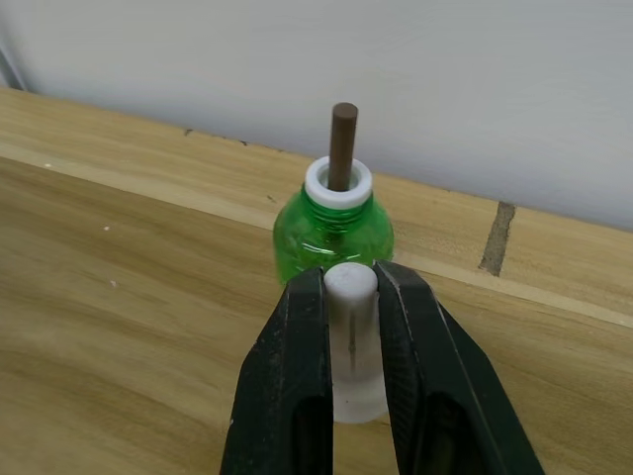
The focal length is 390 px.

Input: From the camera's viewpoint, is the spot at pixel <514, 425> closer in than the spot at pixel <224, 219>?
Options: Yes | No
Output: Yes
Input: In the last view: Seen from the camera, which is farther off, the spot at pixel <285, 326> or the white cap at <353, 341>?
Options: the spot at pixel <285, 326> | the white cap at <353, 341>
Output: the white cap at <353, 341>
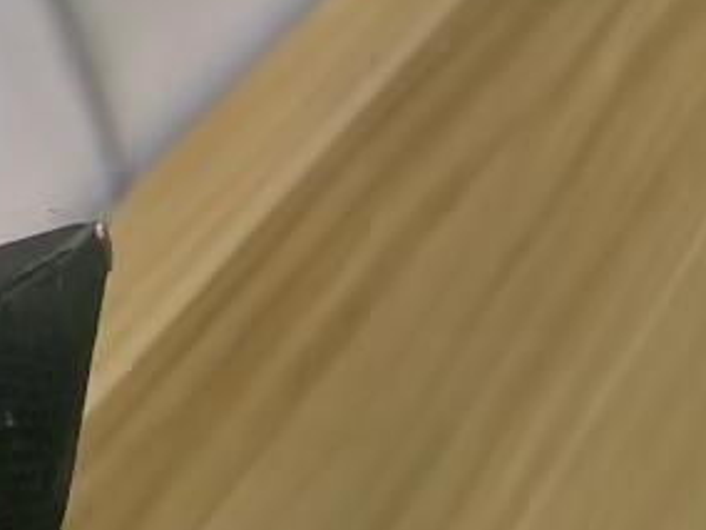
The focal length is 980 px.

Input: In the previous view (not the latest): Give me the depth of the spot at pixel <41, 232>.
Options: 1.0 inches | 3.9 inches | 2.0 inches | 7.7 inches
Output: 7.7 inches
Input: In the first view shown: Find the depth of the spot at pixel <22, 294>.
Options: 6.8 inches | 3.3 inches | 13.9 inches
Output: 6.8 inches
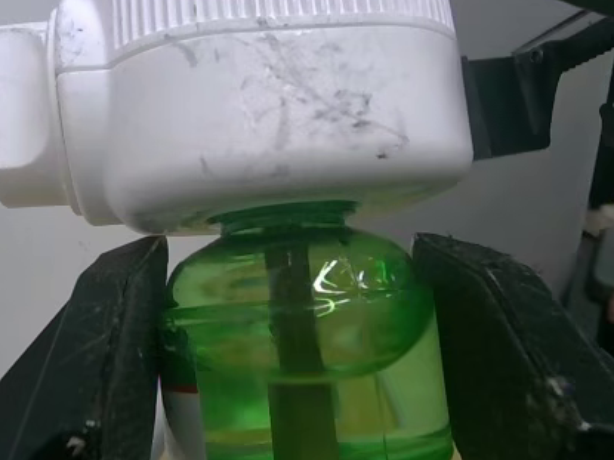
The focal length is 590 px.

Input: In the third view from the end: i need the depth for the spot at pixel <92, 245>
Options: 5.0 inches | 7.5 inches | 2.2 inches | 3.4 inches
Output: 7.5 inches
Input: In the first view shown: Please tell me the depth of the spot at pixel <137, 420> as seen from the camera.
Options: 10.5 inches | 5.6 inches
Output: 5.6 inches
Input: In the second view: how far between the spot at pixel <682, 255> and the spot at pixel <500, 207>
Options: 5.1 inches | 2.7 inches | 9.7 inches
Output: 2.7 inches
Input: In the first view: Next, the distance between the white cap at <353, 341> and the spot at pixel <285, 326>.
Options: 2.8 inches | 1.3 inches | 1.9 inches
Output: 1.3 inches
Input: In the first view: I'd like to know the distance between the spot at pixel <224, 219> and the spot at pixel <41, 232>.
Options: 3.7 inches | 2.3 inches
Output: 3.7 inches
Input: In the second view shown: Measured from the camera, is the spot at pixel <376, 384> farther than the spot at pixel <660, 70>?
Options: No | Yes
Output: No
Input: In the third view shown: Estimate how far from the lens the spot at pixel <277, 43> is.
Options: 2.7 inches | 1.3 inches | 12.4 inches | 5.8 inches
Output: 2.7 inches
